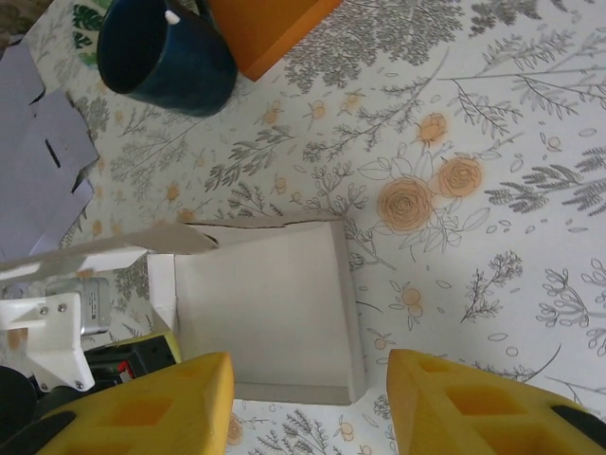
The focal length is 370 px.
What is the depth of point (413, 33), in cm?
26.4
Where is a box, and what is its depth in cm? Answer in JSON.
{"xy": [256, 289], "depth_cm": 32.6}
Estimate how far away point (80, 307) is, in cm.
25.7
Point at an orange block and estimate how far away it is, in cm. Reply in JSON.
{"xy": [259, 28], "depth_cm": 31.1}
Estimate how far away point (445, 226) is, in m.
0.251
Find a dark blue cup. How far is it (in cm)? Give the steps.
Pixel: (177, 66)
Opposite edges: (98, 58), (232, 58)
Apparent size = 232 - 98 = 134 px
Actual size ≈ 11.3 cm
Depth = focal length · actual size / apparent size = 370 · 11.3 / 134 = 31.2 cm
